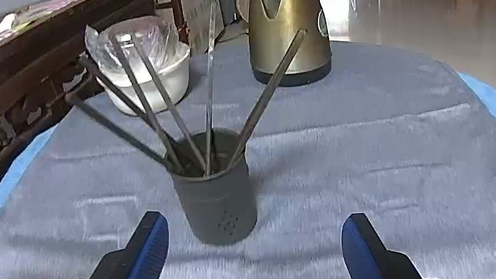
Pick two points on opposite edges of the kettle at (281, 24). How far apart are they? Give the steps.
Physical size ≈ 13.0 cm
Opposite edges: (249, 26), (325, 22)
Size in pixels = √((325 − 249)² + (26 − 22)²) = 76 px
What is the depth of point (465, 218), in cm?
33.6
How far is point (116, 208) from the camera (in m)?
0.420
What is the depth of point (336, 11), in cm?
294.5
